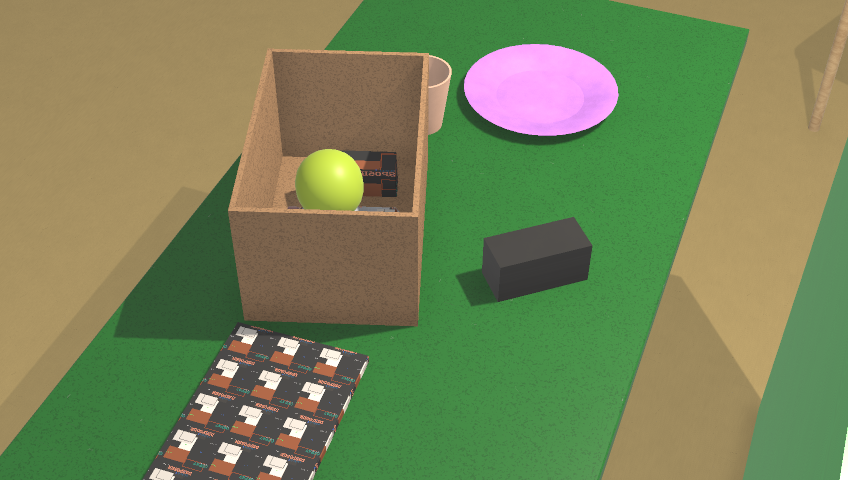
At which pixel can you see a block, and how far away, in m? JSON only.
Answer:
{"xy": [536, 259], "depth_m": 1.328}

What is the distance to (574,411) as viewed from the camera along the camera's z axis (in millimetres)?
1240

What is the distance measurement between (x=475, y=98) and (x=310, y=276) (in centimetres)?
46.0

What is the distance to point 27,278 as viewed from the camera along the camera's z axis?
8.466 ft

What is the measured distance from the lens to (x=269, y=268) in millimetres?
1272

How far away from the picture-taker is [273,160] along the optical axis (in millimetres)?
1467

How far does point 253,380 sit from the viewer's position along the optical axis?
125.6 centimetres

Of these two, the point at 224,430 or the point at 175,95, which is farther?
the point at 175,95

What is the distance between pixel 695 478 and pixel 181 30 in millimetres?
1942

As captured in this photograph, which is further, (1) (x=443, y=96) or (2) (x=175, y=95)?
(2) (x=175, y=95)

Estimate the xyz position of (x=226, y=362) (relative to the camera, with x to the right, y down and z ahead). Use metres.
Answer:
(-0.217, 0.135, 1.274)

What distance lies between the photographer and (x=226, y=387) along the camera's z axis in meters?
1.248

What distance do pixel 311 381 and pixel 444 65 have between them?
0.515 meters

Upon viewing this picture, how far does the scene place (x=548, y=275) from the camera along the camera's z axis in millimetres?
1354

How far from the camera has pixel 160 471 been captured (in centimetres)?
116.9

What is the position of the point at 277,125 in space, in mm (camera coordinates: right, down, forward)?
(-189, -147, 1490)

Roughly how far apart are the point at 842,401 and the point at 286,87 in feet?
2.607

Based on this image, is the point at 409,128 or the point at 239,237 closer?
the point at 239,237
